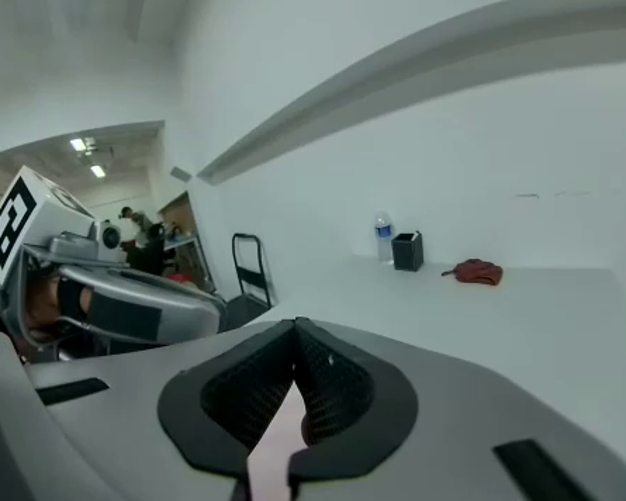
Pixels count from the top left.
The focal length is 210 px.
Question: Is point x=173, y=258 farther from the camera than point x=376, y=113, or is it the other way around?
Answer: Point x=173, y=258

Question: Compute the depth of point x=294, y=217 in camera coordinates.
Answer: About 1205 mm

Question: is point x=350, y=220 behind point x=336, y=255 depth-wise
Yes or no?
Answer: No

Question: Could you estimate how far point x=329, y=251 is from the camera?
Answer: About 1111 mm

